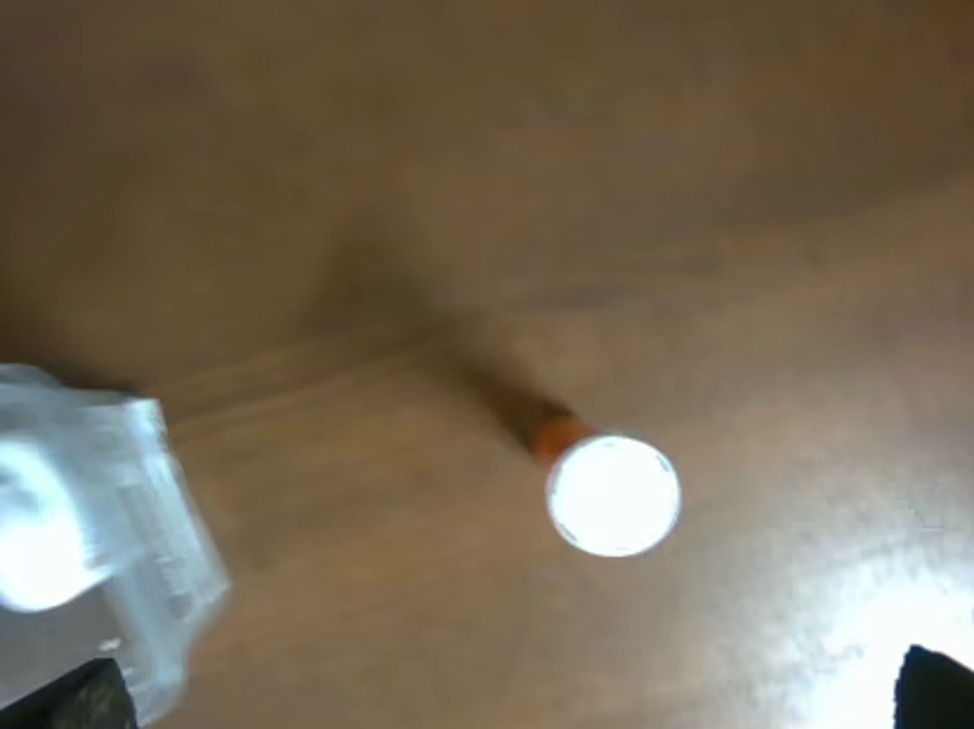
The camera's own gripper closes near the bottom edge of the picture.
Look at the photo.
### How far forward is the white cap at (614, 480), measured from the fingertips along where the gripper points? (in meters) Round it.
0.12 meters

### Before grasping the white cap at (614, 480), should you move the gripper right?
yes

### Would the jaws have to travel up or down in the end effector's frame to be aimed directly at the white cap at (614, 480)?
down

